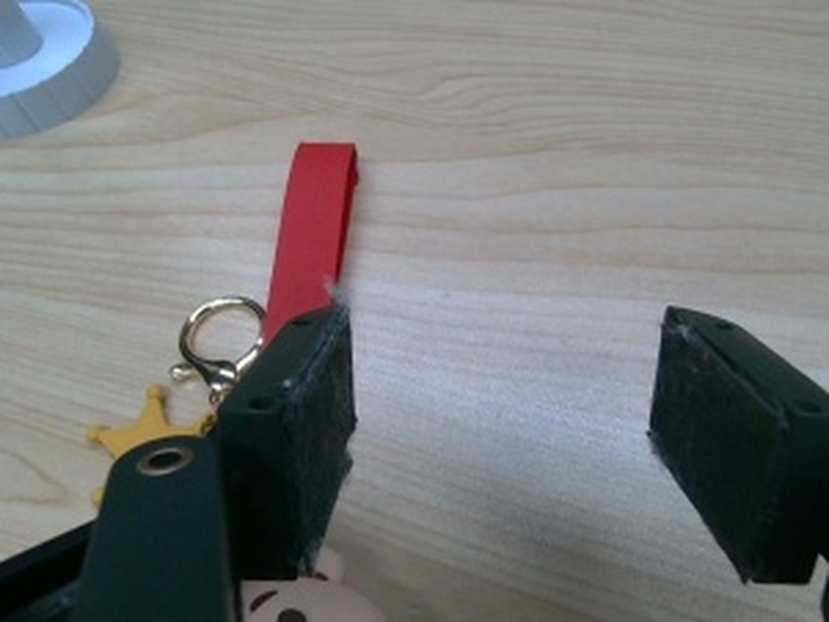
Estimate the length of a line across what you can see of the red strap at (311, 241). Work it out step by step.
Physical size ≈ 1.7 cm
Endpoints: (280, 237), (343, 247)
Apparent size = √((343 - 280)² + (247 - 237)²) = 64 px
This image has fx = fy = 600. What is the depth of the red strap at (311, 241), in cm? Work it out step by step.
Depth = focal length · physical size / apparent size = 600 · 1.7 / 64 = 15.9 cm
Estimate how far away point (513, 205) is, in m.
0.178
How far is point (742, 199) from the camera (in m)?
0.176
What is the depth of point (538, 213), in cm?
17.6
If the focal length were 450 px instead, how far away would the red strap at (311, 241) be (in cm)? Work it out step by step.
Depth = focal length · physical size / apparent size = 450 · 1.7 / 64 = 12.0 cm
